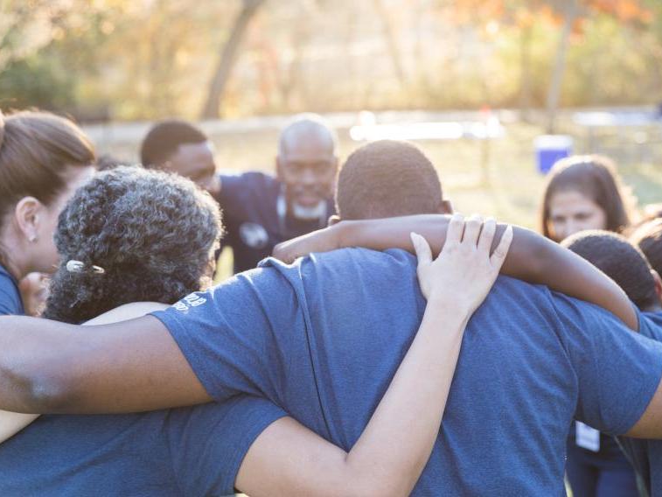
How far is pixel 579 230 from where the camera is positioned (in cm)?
417

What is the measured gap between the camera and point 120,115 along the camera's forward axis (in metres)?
24.1

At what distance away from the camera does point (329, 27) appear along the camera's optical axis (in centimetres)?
2991

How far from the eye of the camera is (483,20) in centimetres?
2290

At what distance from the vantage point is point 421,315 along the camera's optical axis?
182 cm

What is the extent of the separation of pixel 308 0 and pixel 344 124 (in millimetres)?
8142

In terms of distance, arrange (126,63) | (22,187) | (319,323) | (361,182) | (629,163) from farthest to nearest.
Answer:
(126,63) → (629,163) → (22,187) → (361,182) → (319,323)

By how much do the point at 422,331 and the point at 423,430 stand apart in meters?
0.21

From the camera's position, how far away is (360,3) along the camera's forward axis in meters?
30.5

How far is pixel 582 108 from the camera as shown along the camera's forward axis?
26.8 metres

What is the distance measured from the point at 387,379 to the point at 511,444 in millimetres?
292

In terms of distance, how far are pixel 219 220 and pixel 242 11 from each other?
21254 millimetres

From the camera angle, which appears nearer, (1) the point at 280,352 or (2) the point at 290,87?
(1) the point at 280,352

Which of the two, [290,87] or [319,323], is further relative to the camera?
[290,87]

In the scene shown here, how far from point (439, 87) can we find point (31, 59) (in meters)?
13.5

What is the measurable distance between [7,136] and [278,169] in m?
2.49

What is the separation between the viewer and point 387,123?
22.2 metres

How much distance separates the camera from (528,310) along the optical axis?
5.98 ft

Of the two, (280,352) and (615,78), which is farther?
(615,78)

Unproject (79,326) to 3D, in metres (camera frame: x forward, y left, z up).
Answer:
(1.72, 0.53, -0.16)

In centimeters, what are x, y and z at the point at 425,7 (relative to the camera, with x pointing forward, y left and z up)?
(3098, -358, 913)

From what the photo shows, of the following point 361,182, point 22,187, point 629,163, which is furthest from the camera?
point 629,163

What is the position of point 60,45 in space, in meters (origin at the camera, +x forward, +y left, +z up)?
(21.89, 7.18, 5.38)
